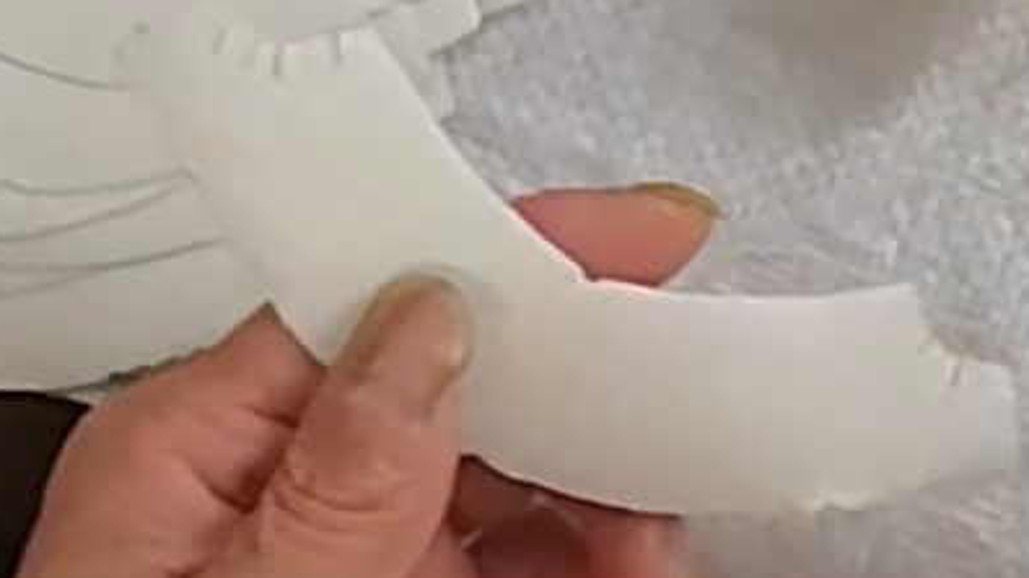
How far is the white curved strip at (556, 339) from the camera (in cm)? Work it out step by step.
Endpoints: (136, 41), (1004, 461)
True size ~ 11.7 cm
Size in the image = sqrt((1004 - 136)**2 + (461 - 41)**2) = 964 px
Focal length ~ 1780 px
Distance = focal length * true size / size in the image = 1780 * 11.7 / 964 = 21.6 cm
